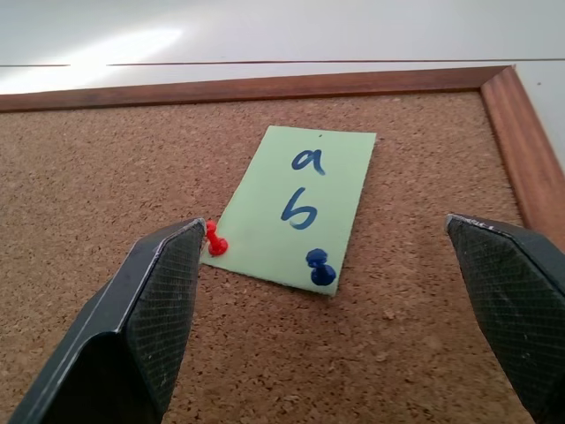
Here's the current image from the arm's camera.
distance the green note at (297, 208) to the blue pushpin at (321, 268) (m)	0.031
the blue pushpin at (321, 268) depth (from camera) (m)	0.118
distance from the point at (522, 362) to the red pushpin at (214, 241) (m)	0.096
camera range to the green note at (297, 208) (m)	0.140
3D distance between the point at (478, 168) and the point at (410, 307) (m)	0.070
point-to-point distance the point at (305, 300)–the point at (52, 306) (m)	0.094
